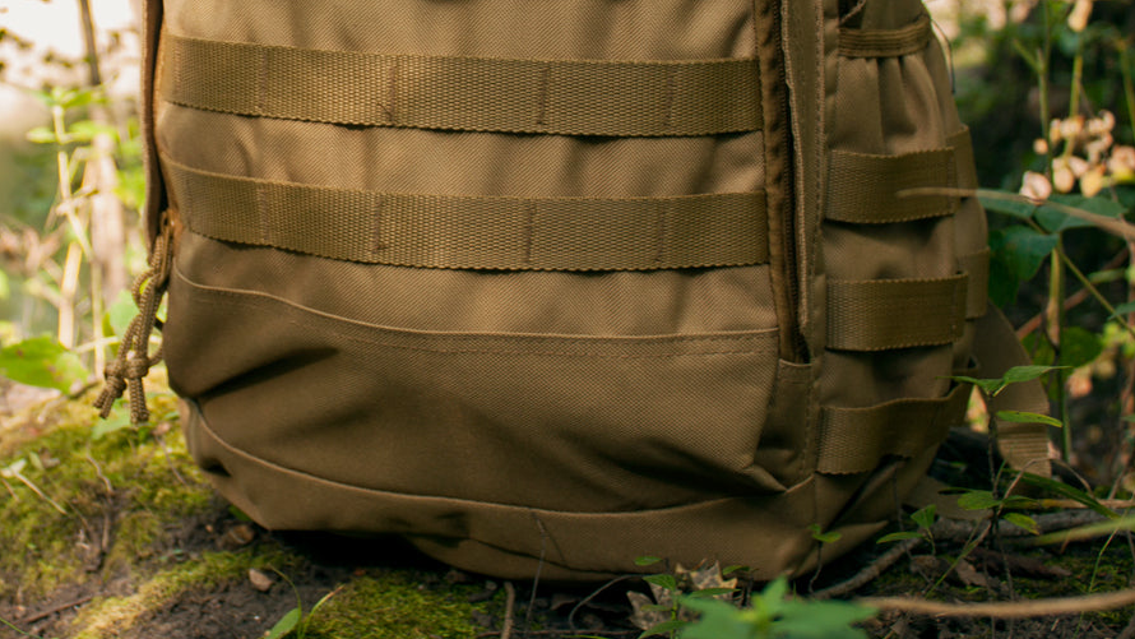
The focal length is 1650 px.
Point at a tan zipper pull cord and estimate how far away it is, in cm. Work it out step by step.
Location: (138, 333)
Opposite edges: (130, 422), (168, 213)
Apparent span = √((168 − 130)² + (422 − 213)²) = 212 px
Real span ≈ 8.4 cm
Distance from the camera = focal length × real span ÷ apparent span = 1650 × 8.4 ÷ 212 = 65.4 cm
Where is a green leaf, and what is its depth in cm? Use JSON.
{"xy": [37, 364], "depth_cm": 72.1}
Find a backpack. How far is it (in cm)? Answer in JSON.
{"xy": [552, 70], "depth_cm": 57.2}
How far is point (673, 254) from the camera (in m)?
0.573
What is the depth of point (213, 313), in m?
0.621
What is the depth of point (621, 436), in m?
0.574
